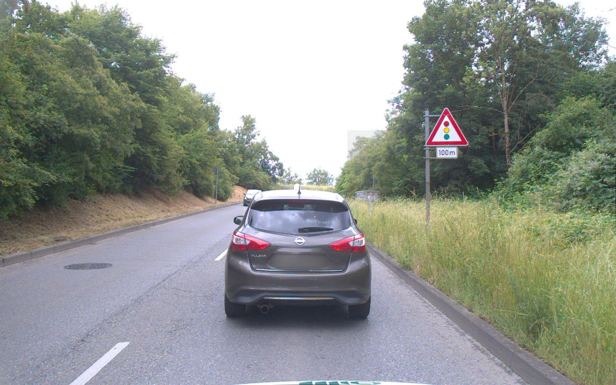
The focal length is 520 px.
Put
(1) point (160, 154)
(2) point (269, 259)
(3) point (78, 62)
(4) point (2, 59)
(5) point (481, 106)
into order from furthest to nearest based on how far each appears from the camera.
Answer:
(5) point (481, 106) → (1) point (160, 154) → (3) point (78, 62) → (4) point (2, 59) → (2) point (269, 259)

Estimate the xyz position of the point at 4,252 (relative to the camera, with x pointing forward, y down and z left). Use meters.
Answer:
(10.35, 1.21, 6.15)

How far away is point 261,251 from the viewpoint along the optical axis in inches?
228

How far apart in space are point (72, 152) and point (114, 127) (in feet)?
7.67

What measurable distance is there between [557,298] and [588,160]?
13.3 m

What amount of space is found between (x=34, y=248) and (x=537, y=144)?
67.4 ft

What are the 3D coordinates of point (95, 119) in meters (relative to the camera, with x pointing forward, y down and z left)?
(15.24, -1.95, 6.40)

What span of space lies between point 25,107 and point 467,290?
1209 centimetres

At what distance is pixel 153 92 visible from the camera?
84.0 feet

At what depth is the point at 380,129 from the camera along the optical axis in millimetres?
48148

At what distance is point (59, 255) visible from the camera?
37.0 feet

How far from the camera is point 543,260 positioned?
5611 millimetres

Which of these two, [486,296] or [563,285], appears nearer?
[563,285]

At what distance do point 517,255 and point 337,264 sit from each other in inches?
78.4

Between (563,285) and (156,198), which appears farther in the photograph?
(156,198)

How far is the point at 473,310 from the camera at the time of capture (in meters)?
6.13

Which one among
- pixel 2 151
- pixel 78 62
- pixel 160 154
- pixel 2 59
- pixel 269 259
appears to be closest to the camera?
pixel 269 259

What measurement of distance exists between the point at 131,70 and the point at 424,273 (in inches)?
758

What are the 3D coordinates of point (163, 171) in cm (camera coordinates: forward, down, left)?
(3037, -100, 877)

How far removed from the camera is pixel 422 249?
9090 mm

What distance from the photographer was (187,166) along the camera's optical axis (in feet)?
109

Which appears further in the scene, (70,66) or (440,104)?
(440,104)

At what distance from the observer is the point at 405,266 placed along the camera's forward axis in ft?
32.0
